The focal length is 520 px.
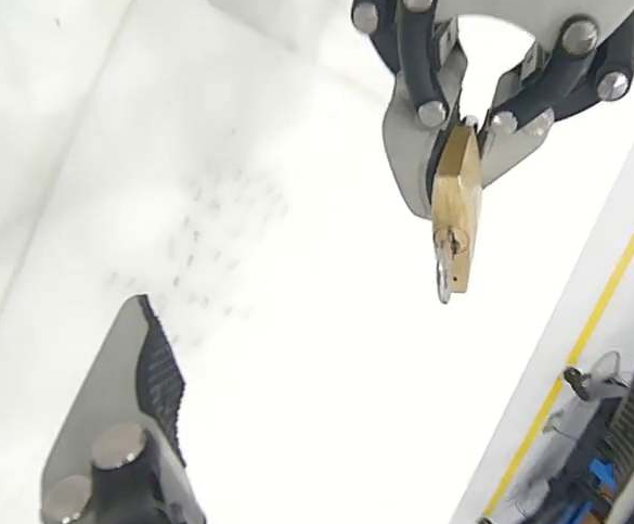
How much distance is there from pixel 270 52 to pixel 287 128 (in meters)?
0.041

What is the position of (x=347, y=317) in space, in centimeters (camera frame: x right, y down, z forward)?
(2.7, 4.0, 38.6)

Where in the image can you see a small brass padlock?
(455,199)

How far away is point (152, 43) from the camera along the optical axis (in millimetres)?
249

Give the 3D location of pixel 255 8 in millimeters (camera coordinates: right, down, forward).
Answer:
(-28, -126, 259)

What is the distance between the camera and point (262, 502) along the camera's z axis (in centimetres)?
45.3

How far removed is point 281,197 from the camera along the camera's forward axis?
31.4 cm

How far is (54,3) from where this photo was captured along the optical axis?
0.229 metres

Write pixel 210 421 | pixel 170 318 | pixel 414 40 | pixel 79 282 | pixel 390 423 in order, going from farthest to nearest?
1. pixel 390 423
2. pixel 210 421
3. pixel 170 318
4. pixel 79 282
5. pixel 414 40

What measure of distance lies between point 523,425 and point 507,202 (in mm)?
2166

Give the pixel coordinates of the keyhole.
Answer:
(455, 246)

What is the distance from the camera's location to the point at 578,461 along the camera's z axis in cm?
234.0

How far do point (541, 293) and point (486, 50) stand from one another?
258 millimetres

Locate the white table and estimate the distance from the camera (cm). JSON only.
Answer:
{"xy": [12, 154], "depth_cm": 25.2}

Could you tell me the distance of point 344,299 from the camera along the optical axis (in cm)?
37.6

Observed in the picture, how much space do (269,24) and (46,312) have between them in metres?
0.193

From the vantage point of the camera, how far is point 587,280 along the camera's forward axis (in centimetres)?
192.3

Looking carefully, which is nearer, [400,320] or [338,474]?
[400,320]

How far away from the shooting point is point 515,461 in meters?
2.387

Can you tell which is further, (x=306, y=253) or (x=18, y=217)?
(x=306, y=253)
